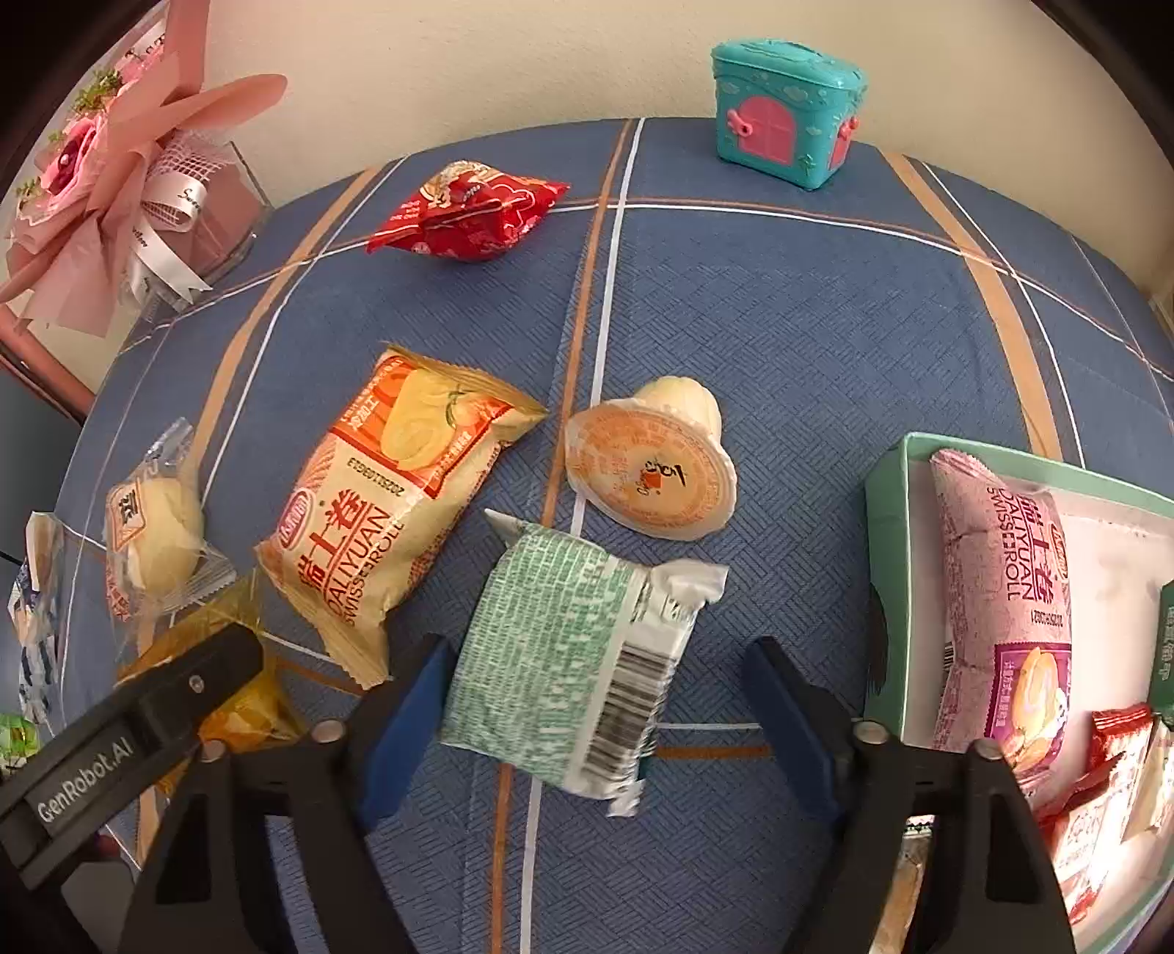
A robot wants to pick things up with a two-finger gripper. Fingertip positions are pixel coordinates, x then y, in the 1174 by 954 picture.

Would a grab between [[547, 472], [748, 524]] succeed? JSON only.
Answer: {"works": true}

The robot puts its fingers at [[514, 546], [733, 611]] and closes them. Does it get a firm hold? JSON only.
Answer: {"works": false, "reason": "misses"}

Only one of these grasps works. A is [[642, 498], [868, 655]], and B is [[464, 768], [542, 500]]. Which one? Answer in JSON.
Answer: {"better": "B", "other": "slips"}

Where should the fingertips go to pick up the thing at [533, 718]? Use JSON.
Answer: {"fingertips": [[536, 806], [591, 510]]}

